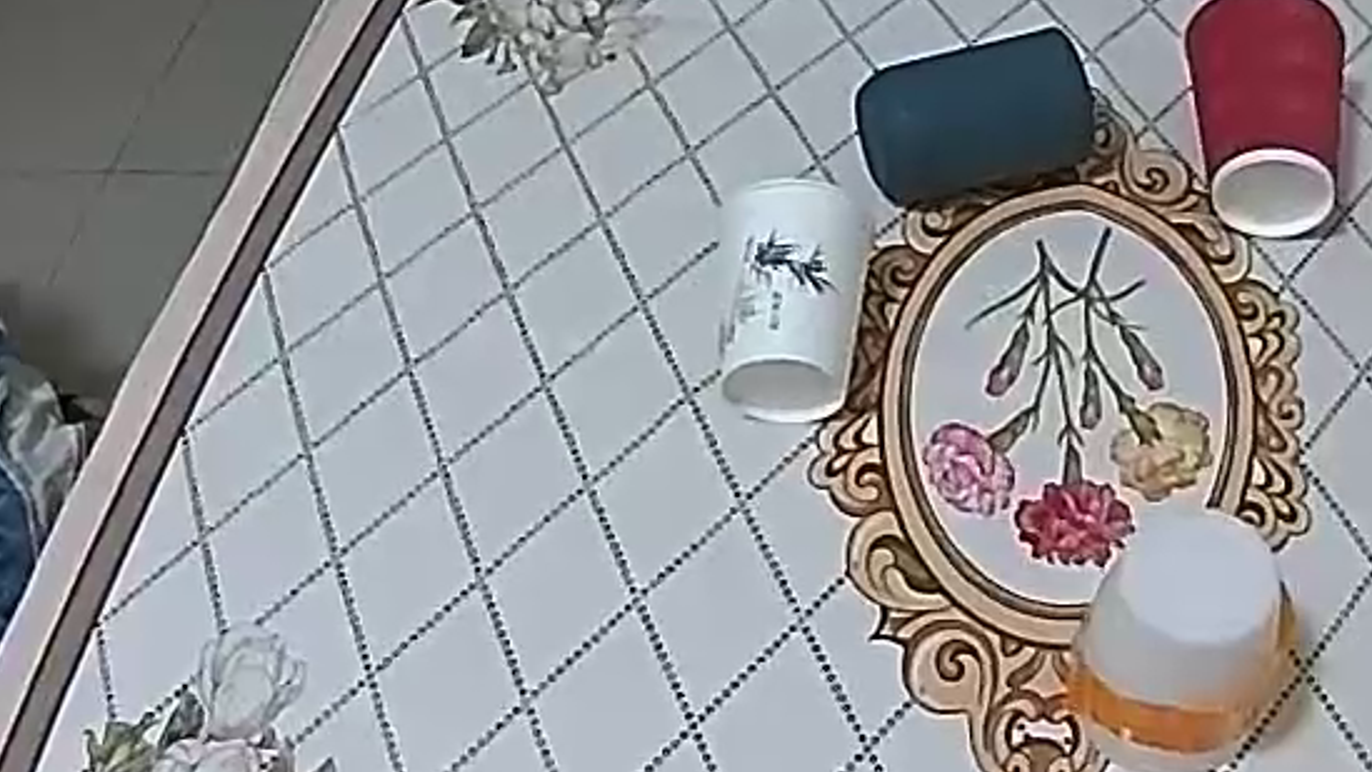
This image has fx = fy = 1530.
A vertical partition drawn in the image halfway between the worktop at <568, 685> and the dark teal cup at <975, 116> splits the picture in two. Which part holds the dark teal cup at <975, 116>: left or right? right
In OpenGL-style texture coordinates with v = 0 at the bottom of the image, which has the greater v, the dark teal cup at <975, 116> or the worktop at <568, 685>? the dark teal cup
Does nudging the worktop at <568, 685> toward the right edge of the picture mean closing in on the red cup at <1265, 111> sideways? yes
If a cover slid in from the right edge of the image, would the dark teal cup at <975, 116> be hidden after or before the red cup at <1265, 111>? after
